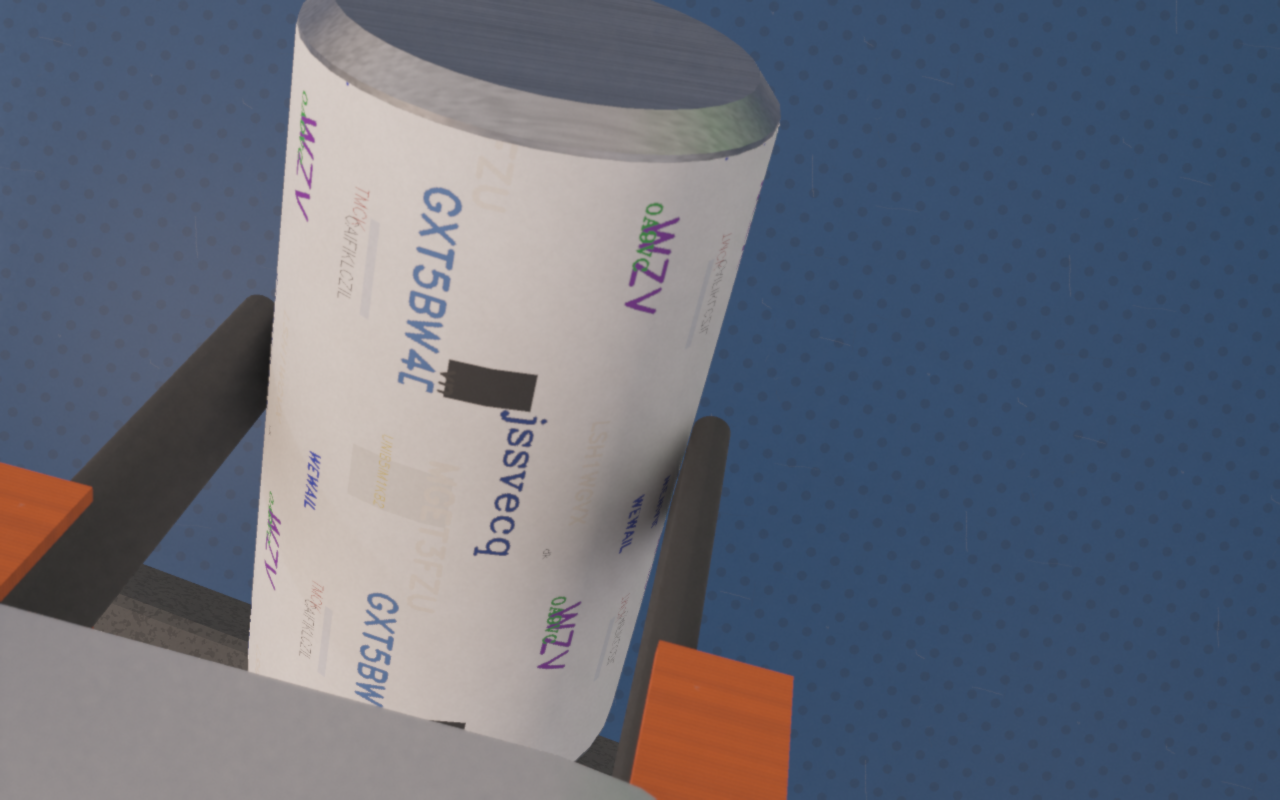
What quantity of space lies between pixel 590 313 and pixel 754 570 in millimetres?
972

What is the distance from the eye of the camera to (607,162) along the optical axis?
0.147m

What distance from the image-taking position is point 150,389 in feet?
3.614

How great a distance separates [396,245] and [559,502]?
4.3 cm

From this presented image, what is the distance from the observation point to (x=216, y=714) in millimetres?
101

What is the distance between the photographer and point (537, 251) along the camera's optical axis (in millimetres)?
152

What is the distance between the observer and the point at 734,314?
1.096 metres

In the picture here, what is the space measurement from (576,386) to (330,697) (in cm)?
6.7

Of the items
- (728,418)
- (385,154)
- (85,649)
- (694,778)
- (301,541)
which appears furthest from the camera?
(728,418)

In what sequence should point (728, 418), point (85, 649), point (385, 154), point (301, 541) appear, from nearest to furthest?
1. point (85, 649)
2. point (385, 154)
3. point (301, 541)
4. point (728, 418)

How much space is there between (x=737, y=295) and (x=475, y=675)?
922 mm

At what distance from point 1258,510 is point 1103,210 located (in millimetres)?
297

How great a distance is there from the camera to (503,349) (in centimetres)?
15.9

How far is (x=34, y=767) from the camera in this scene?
9.3cm

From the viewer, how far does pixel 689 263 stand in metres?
0.163

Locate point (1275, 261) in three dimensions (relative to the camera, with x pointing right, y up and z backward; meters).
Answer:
(0.550, 0.120, -1.092)

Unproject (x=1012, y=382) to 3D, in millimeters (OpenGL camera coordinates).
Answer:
(325, 15, -1100)

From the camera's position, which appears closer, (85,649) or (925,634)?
(85,649)

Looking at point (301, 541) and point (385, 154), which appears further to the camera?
point (301, 541)

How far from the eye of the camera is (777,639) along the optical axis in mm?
1115

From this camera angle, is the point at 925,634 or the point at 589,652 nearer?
the point at 589,652

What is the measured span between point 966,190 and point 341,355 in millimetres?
992

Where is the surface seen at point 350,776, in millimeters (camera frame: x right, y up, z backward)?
(-23, -29, -99)
